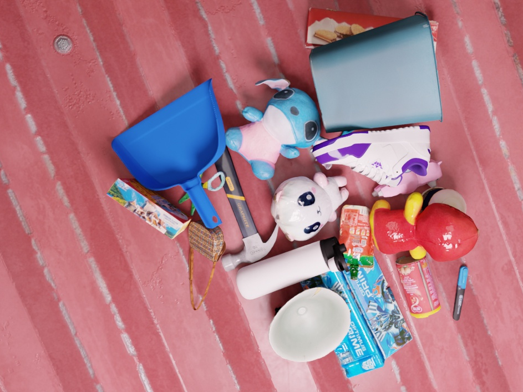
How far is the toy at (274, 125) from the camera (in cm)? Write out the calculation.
Opposite edges: (240, 155), (306, 93)
True span parallel to the image plane ≈ 18.3 cm
Apparent span = sqrt((306 - 240)^2 + (155 - 93)^2) = 91 px
Focal length ≈ 510 px
Depth = focal length * true span / apparent span = 510 * 18.3 / 91 = 102.6 cm
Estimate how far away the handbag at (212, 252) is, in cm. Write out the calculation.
Opposite edges: (196, 221), (197, 309)
True span parallel to the image plane ≈ 18.1 cm
Apparent span = sqrt((197 - 196)^2 + (309 - 221)^2) = 88 px
Depth = focal length * true span / apparent span = 510 * 18.1 / 88 = 104.9 cm
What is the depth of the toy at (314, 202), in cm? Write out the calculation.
Opposite edges: (272, 198), (347, 197)
True span parallel to the image plane ≈ 15.4 cm
Apparent span = sqrt((347 - 272)^2 + (198 - 197)^2) = 75 px
Depth = focal length * true span / apparent span = 510 * 15.4 / 75 = 104.7 cm
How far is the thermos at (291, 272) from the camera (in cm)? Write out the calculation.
Opposite edges: (236, 284), (345, 250)
True span parallel to the image plane ≈ 22.8 cm
Apparent span = sqrt((345 - 236)^2 + (284 - 250)^2) = 114 px
Depth = focal length * true span / apparent span = 510 * 22.8 / 114 = 102.0 cm
